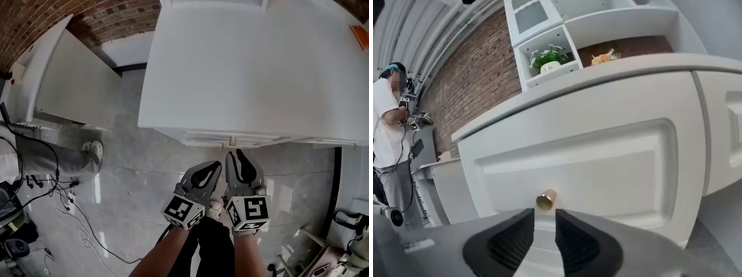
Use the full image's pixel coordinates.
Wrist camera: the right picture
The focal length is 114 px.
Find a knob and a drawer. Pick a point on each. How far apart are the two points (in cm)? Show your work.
Knob: pixel (544, 200), depth ≈ 12.0 cm
Drawer: pixel (581, 170), depth ≈ 11.6 cm
Gap in the image plane ≈ 5.1 cm
Depth gap = 12.0 − 11.6 = 0.4 cm
Distance = √(gap in the image plane² + depth gap²) = √(5.1² + 0.4²) = 5.1 cm
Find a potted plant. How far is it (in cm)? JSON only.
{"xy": [549, 59], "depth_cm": 48.2}
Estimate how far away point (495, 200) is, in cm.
18.0
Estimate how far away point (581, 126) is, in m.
0.11
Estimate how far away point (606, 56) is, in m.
0.37
